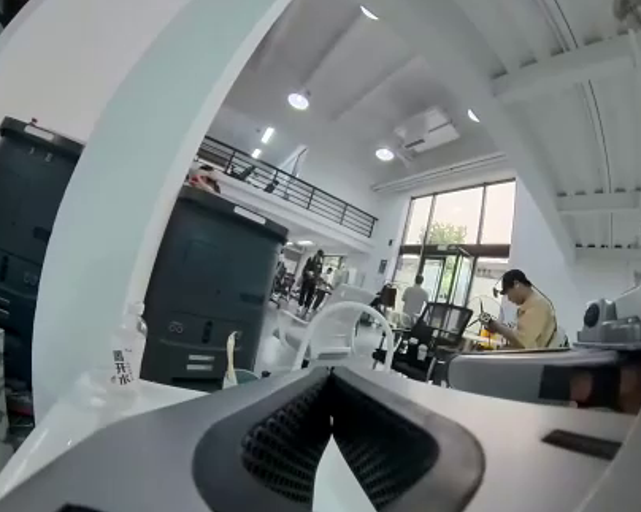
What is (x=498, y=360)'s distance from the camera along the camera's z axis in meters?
0.106

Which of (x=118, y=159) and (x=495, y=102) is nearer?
(x=118, y=159)

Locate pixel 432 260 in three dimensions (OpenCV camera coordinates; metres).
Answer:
(2.904, 0.132, 5.856)

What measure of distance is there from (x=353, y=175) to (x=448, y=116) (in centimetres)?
312.8

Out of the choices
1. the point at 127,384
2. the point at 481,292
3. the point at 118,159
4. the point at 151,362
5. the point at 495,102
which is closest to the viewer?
the point at 127,384

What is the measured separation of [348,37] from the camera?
3.758 metres

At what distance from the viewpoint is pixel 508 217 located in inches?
175.55

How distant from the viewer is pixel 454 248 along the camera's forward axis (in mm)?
5357

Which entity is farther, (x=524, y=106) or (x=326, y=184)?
(x=326, y=184)

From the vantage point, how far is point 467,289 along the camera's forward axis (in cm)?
487.1

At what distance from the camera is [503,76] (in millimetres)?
1172

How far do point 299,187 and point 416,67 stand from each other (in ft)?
13.502

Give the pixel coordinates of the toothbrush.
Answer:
(229, 359)

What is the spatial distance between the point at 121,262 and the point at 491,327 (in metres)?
1.935

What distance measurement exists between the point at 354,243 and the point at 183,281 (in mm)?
6652

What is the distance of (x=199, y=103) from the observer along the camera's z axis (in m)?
0.475

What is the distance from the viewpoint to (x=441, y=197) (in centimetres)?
617.4

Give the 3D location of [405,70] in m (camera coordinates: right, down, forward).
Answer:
(1.742, -3.891, 4.068)
